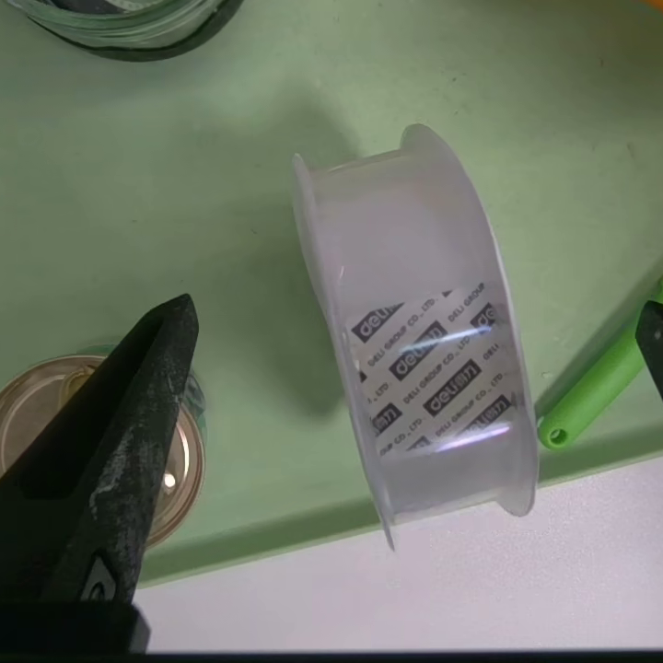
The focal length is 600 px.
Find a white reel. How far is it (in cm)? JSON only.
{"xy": [417, 323], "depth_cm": 11.7}
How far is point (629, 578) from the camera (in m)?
0.252
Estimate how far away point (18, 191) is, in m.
0.192
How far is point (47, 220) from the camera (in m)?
0.195
